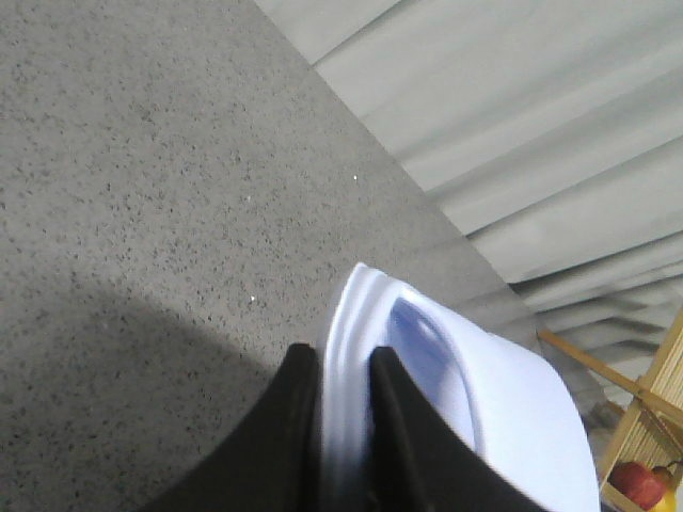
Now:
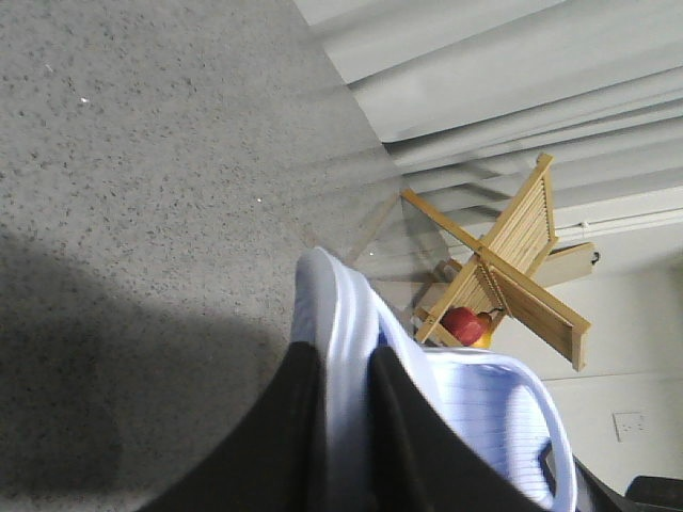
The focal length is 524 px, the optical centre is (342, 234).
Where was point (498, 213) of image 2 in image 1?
[655, 348]
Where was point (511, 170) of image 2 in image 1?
[659, 300]
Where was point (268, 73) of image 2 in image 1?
[392, 241]
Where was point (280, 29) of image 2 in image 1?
[399, 201]
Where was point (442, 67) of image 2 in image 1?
[560, 209]
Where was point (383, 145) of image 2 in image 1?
[510, 286]
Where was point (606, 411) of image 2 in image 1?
out of view
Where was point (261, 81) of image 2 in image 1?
[388, 250]
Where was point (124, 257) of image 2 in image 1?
hidden
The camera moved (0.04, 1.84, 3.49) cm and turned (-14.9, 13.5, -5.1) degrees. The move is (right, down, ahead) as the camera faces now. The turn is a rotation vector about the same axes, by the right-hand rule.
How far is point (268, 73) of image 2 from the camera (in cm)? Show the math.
Match in image 1: (392, 241)
Lens distortion: small
Without the rotation = (392, 241) rotated by (14.9, -13.5, 5.1) degrees = (272, 100)
Shift in y = 100 - 73 = 27 px
Pixels from centre = 100 - 234 = -134 px
Depth = (focal length × move down - pixels from centre × move ahead) / shift = (524 × 1.84 - (-134) × 3.49) / 27 = (964.16 - (-467.66)) / 27 = 1431.82 / 27 = 53.0 cm
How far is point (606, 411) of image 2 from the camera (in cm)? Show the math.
Match in image 1: out of view, so can't triangulate
Estimated depth ≈ 167.1 cm
